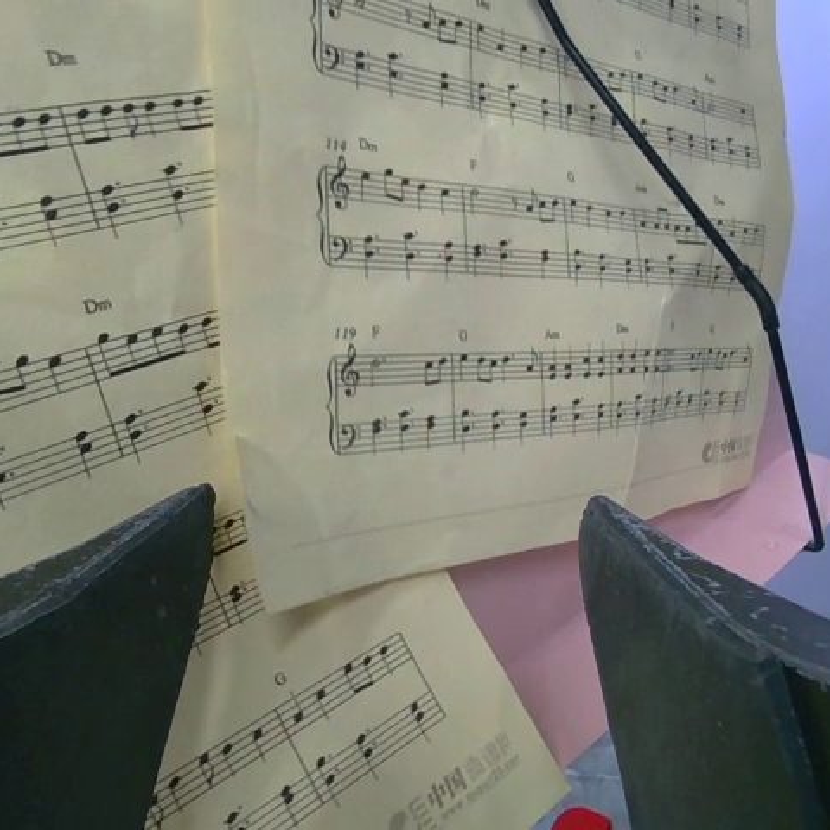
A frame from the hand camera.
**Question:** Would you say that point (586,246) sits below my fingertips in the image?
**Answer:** no

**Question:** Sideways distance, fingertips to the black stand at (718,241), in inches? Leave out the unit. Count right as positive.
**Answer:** 3.3

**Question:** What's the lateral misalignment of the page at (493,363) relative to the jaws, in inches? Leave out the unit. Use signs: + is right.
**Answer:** 0.9

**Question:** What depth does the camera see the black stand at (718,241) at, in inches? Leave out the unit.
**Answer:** 7.8

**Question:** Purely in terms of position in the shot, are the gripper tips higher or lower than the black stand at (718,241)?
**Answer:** lower

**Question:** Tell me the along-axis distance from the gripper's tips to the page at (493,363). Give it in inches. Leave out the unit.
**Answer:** 1.9

